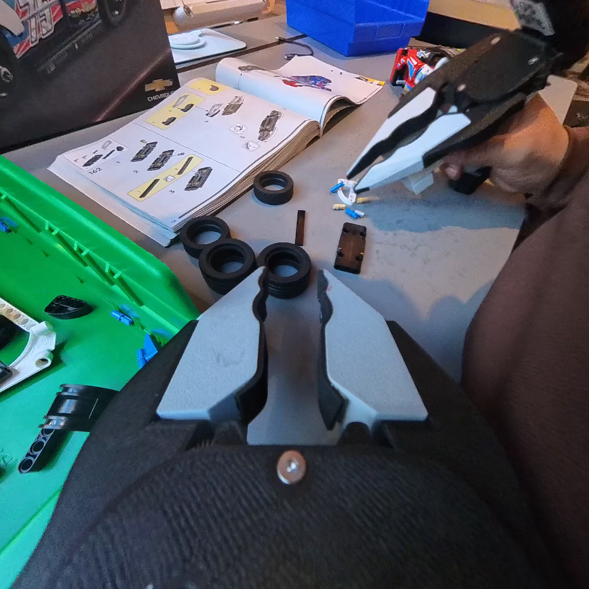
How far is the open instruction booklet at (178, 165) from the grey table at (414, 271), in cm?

26.8 cm.

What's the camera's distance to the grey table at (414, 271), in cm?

22.6 cm.

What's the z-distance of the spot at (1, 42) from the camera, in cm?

24.0 cm.

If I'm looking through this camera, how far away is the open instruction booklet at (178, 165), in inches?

10.6 in.

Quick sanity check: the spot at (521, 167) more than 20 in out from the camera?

No.

